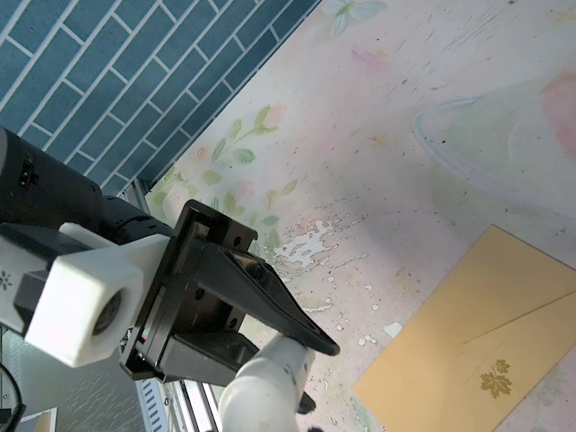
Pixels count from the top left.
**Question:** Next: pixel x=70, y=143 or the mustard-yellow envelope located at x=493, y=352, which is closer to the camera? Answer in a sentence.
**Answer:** Pixel x=70, y=143 and the mustard-yellow envelope located at x=493, y=352 differ in depth, and the closer of them is the mustard-yellow envelope located at x=493, y=352.

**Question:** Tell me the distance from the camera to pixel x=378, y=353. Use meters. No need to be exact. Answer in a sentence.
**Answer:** The estimated depth of pixel x=378, y=353 from the camera is 0.37 m.

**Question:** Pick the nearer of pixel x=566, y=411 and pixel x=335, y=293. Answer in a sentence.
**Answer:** Between pixel x=566, y=411 and pixel x=335, y=293, the one that comes first in depth is pixel x=566, y=411.

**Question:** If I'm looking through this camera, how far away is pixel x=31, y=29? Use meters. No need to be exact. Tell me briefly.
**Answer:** The depth of pixel x=31, y=29 is 0.48 m.

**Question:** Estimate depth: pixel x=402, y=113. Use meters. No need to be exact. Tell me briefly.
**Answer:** The depth of pixel x=402, y=113 is 0.47 m.

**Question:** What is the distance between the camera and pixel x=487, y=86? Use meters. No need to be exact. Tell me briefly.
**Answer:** The distance between the lens and pixel x=487, y=86 is 0.43 m.

